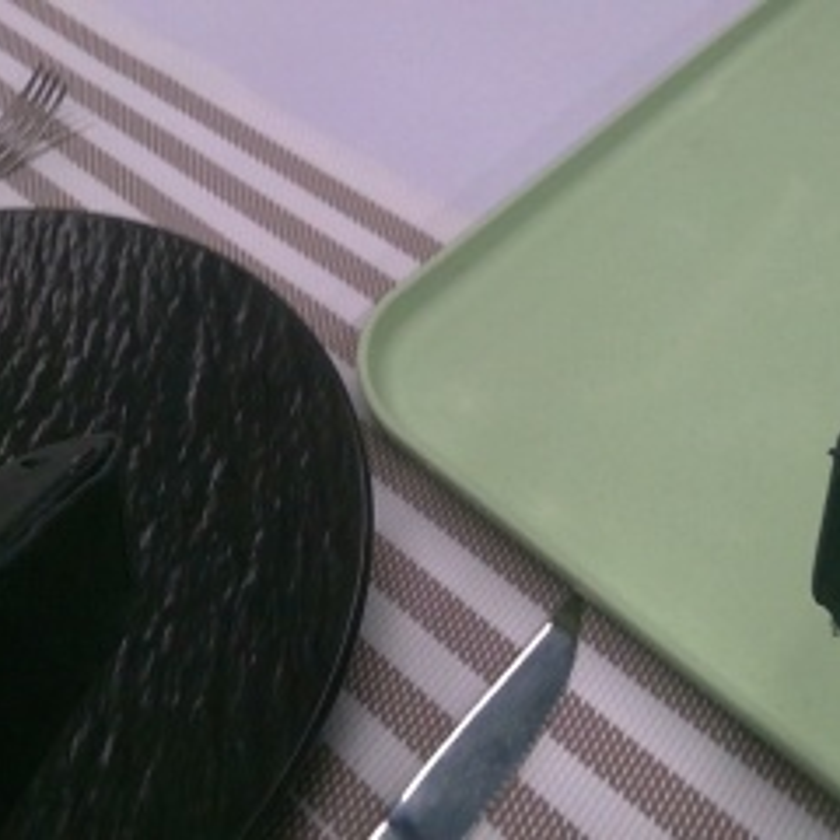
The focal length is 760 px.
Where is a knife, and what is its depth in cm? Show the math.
Position in the image: (463, 778)
Opposite edges: (471, 715), (522, 757)
Span in the image = √((522 - 471)² + (757 - 715)²) = 66 px
Real span ≈ 1.4 cm
Depth = focal length × real span / span in the image = 760 × 1.4 / 66 = 16.1 cm
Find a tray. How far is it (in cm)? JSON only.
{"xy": [817, 253], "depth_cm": 24.6}
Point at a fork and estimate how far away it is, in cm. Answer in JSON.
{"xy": [26, 127], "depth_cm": 28.4}
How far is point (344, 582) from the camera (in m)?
0.164
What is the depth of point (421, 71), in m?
0.306
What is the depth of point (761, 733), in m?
0.162
